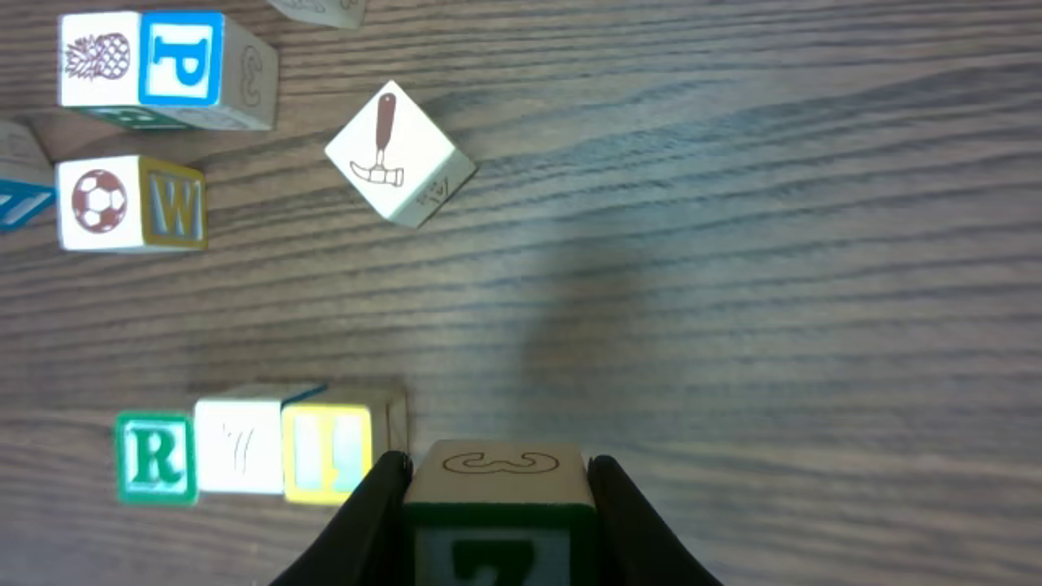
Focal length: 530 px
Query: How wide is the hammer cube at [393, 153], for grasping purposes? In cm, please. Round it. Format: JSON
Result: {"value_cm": 4}
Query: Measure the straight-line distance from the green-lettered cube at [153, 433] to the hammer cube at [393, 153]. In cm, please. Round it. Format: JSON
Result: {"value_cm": 12}
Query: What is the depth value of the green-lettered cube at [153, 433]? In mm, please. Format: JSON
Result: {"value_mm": 171}
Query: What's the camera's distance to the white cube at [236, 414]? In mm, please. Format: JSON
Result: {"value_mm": 166}
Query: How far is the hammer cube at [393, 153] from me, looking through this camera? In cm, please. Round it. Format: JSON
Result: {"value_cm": 16}
